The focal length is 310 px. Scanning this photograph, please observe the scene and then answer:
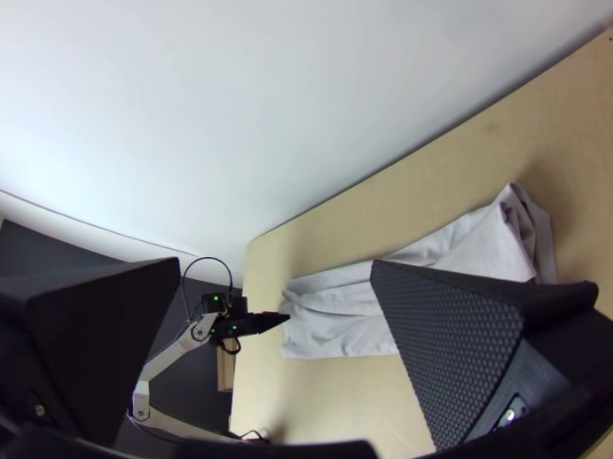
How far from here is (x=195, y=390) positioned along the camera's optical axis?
1616 mm

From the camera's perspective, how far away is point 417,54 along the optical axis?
381 millimetres

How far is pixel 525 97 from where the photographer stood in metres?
0.361

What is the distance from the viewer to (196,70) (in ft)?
1.339

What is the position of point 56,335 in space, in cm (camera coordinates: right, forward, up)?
(-4.9, 4.4, -2.4)

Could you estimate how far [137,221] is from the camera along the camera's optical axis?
3.163ft

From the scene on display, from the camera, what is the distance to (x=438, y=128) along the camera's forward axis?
531 mm

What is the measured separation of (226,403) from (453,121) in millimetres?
1953

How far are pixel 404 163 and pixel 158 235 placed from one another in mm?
937

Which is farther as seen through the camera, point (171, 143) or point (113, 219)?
point (113, 219)

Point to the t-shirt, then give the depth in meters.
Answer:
[473,245], 0.398 meters

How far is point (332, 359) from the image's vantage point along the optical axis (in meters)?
0.606

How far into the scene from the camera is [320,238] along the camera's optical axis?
753 mm

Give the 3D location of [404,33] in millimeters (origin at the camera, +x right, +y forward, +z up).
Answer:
(147, 348, 269)

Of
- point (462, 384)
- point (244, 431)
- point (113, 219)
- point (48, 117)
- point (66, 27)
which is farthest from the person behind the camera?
point (113, 219)

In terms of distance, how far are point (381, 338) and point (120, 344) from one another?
1.698ft

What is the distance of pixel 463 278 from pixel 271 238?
907 millimetres

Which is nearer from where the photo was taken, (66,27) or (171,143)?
(66,27)
